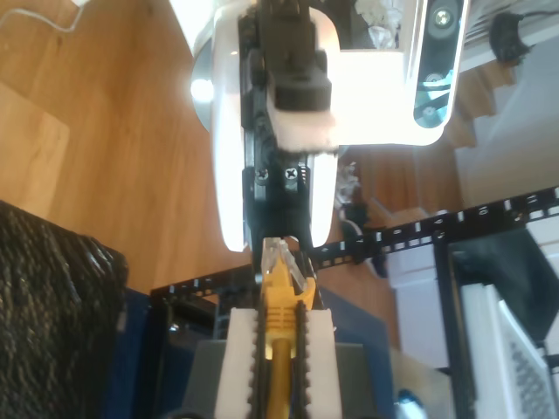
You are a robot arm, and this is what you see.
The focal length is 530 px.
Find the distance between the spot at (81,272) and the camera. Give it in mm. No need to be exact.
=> 607 millimetres
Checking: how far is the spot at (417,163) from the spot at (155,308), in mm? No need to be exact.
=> 2912 millimetres
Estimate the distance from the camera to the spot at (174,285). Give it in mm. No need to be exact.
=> 741 millimetres
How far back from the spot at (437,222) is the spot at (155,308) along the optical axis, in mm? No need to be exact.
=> 205 millimetres
